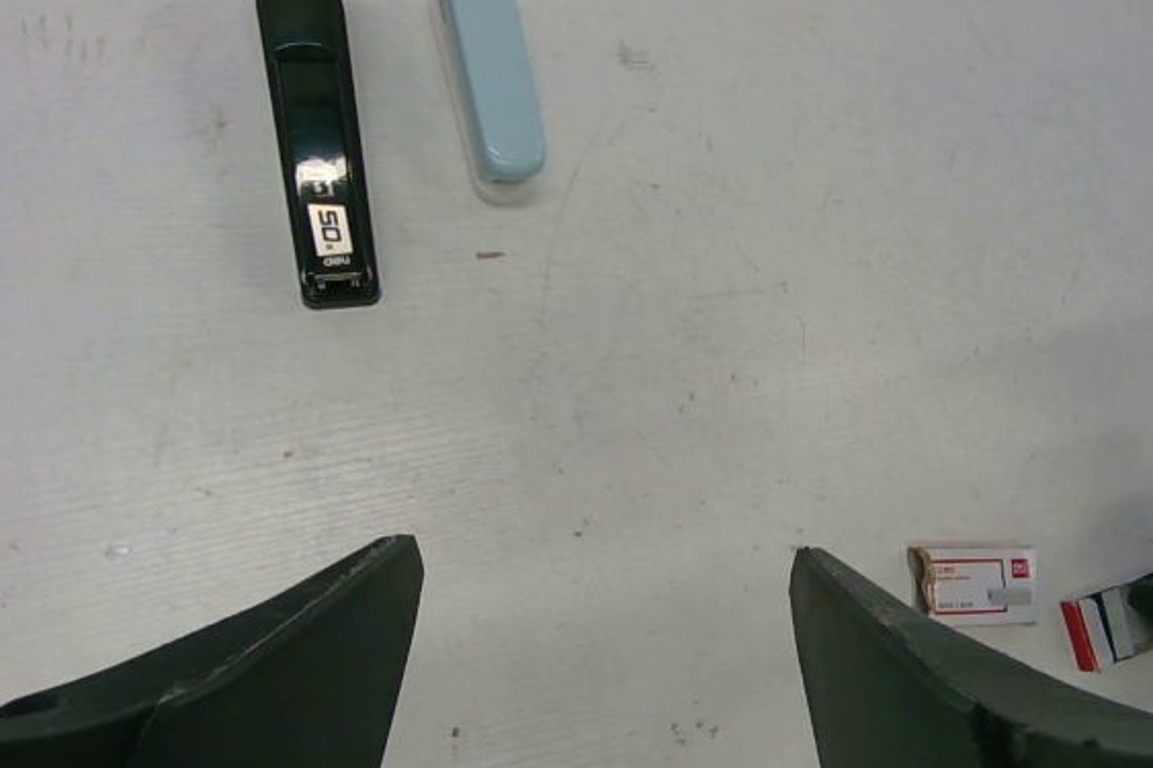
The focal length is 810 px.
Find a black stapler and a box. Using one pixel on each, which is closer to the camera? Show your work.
Black stapler: pixel (302, 19), depth ≈ 30.4 cm
Box: pixel (971, 584), depth ≈ 39.1 cm
Comparison: 30.4 < 39.1
Answer: black stapler
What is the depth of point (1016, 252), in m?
0.444
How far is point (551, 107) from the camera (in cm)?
38.0
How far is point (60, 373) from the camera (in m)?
0.308
